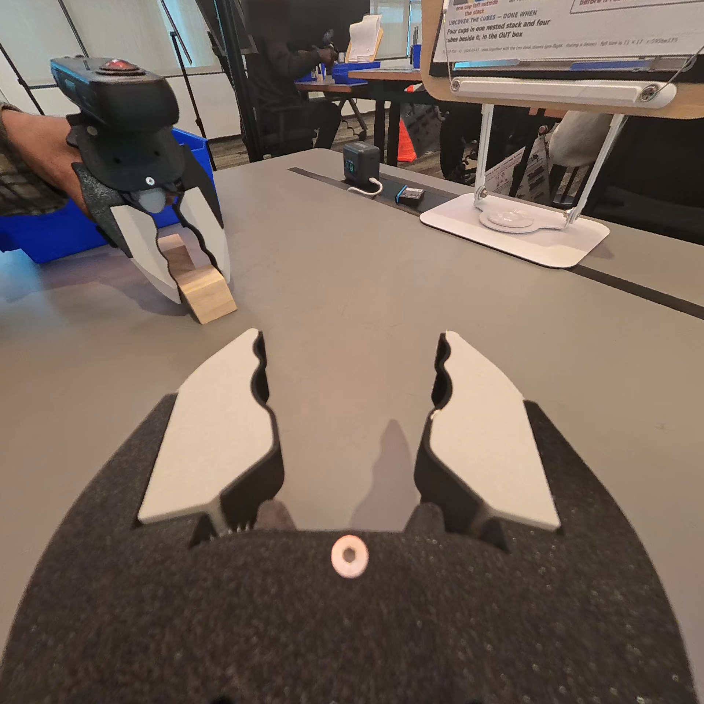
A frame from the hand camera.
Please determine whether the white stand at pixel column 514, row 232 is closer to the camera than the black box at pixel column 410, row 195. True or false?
true

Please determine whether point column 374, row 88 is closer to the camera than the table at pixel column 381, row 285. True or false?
false

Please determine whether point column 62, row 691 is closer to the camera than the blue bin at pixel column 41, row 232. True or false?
true

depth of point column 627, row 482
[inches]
7.2 in

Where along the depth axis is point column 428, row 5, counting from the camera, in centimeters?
35.2 cm

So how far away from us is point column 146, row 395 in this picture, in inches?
9.5 in

